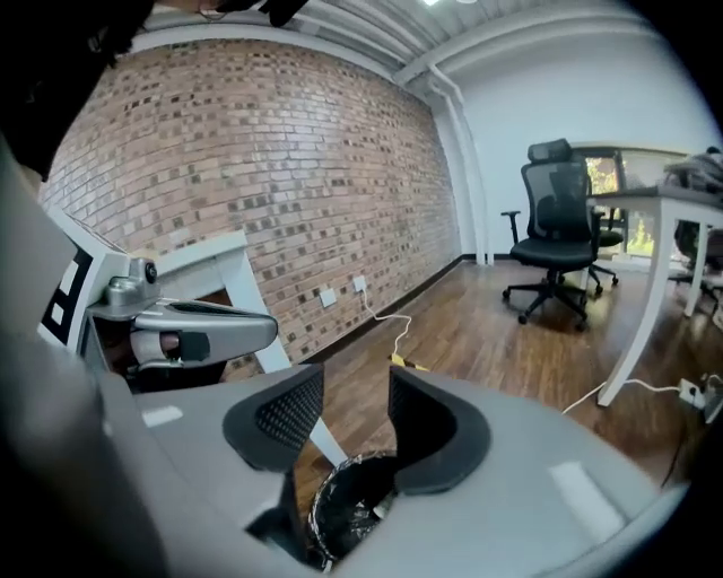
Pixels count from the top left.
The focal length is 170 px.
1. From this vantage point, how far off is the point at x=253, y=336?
Around 11.2 cm.
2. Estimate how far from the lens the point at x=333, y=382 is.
Around 81.1 cm.
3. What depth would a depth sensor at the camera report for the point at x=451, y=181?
Around 191.9 cm.
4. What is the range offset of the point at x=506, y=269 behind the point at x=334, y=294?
Around 54.2 cm.
